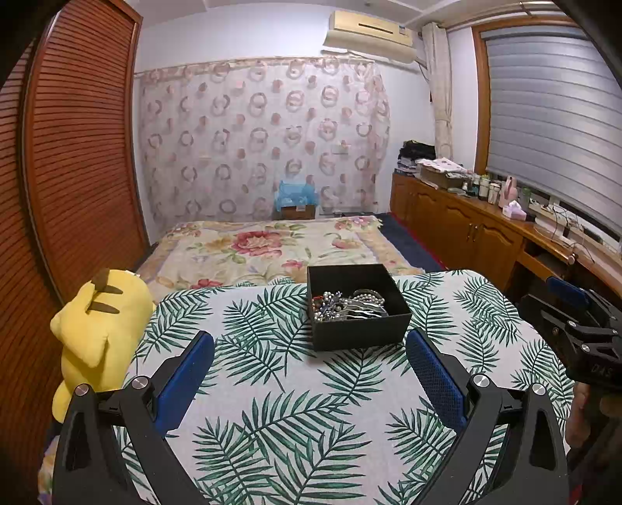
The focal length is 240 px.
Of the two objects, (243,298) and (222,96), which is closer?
(243,298)

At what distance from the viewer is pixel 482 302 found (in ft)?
1.24

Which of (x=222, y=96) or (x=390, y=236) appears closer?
(x=390, y=236)

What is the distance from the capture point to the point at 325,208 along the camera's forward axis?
224.5 cm

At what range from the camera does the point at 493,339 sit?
0.30 meters

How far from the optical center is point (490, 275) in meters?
1.18

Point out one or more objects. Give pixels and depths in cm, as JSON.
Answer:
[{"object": "box", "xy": [359, 326], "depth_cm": 28.3}]

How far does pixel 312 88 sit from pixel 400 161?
1103mm

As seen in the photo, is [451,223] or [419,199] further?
[419,199]

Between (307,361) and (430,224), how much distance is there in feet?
5.98

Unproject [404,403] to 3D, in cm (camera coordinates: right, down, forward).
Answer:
(10.9, 16.2, 22.9)

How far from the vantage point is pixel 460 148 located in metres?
1.67

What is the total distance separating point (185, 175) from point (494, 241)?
2.43m

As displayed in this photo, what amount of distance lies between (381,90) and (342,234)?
62.90 inches

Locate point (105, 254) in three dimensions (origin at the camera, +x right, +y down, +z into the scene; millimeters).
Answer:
(-869, -43, 738)

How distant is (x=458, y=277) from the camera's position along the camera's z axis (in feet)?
1.49

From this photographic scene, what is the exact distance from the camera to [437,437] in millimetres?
183

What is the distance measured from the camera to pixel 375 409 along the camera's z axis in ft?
0.74
